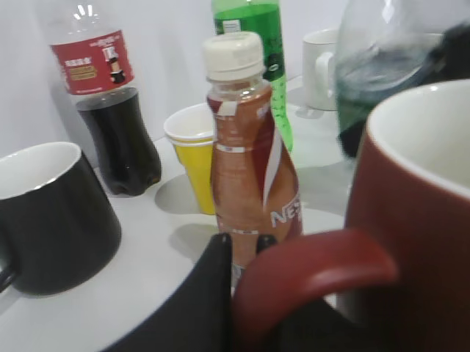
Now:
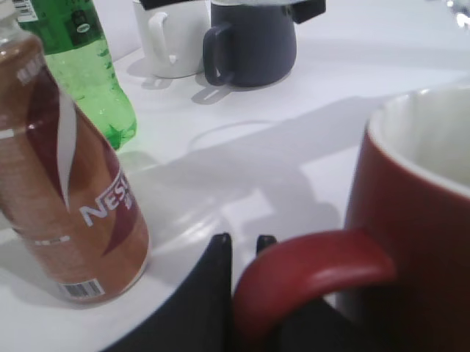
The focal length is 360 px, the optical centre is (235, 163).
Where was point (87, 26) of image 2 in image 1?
[277, 66]
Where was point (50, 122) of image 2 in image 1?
[267, 146]
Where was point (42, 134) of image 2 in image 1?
[260, 154]
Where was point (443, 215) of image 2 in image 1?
on the gripper
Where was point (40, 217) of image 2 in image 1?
[243, 212]
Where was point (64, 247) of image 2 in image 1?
[251, 238]
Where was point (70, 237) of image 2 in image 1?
[258, 232]
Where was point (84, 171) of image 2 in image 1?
[279, 185]
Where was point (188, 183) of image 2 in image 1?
[336, 209]
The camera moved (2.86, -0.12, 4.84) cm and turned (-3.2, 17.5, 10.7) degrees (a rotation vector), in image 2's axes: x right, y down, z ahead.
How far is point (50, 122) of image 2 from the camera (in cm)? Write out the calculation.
In image 1: (267, 146)
Lens distortion: small
With the camera's turn undone = (267, 146) rotated by (3.2, -17.5, -10.7) degrees = (150, 130)
Shift in x = 150 − 50 = 100 px
Pixels from centre = 150 − 235 = -85 px
Depth = (focal length × move right − pixels from centre × move ahead) ÷ shift = (360 × 2.86 − (-85) × 4.84) ÷ 100 = (1029.6 − (-411.4)) ÷ 100 = 1441 ÷ 100 = 14.4 cm
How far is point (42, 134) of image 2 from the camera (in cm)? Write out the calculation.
In image 1: (260, 154)
Lens distortion: small
With the camera's turn undone = (260, 154) rotated by (3.2, -17.5, -10.7) degrees = (145, 139)
Shift in x = 145 − 42 = 103 px
Pixels from centre = 145 − 235 = -90 px
Depth = (focal length × move right − pixels from centre × move ahead) ÷ shift = (360 × 2.86 − (-90) × 4.84) ÷ 103 = (1029.6 − (-435.6)) ÷ 103 = 1465.2 ÷ 103 = 14.2 cm
